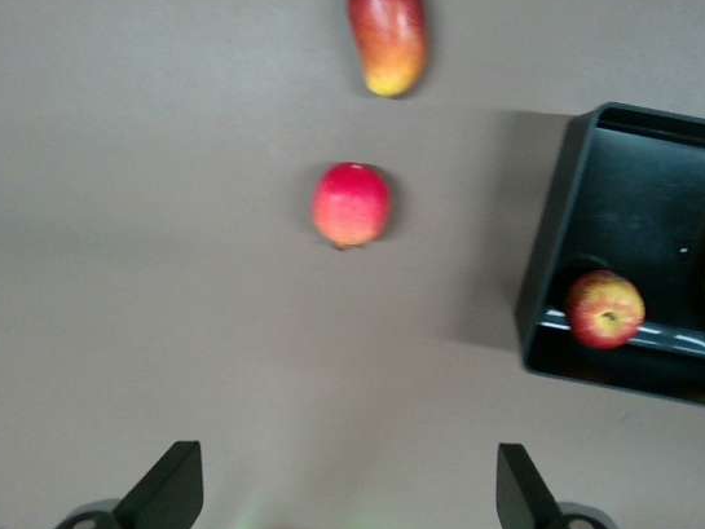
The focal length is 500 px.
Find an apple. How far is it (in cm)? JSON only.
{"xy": [604, 305], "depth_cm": 47.5}
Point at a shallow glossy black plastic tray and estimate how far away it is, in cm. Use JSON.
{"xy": [648, 183], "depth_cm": 50.2}
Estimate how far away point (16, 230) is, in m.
0.57
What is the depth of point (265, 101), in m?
0.51
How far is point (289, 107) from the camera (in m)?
0.51
